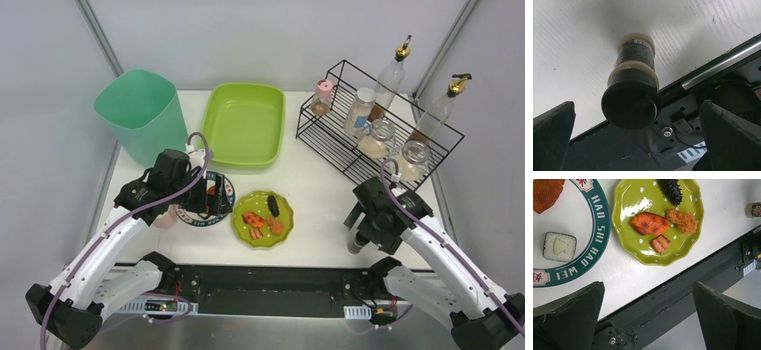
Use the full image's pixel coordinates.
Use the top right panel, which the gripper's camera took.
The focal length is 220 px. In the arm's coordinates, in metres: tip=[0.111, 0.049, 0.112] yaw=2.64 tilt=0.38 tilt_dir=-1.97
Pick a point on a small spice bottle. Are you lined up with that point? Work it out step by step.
Small spice bottle: at (632, 77)
Spot straight below the gripper: (637, 104)
Offset right in the image ≈ -0.003 m
Offset up in the image ≈ 0.019 m
Image right, in the arm's axes = (cos(yaw), sin(yaw)) = (cos(2.64), sin(2.64)) = (-0.877, 0.481)
Image up, in the arm's axes = (-sin(yaw), cos(yaw)) = (-0.481, -0.877)
Move = offset right * image right + offset up * image up = -0.003 * (-0.877, 0.481) + 0.019 * (-0.481, -0.877) = (-0.007, -0.018) m
Goal = tip + move = (0.111, 0.049) + (-0.007, -0.018) = (0.104, 0.031) m
Distance to move = sqrt((-0.007)^2 + (-0.018)^2) = 0.019 m
Lined up (within 0.02 m)? 0.019 < 0.02, so yes
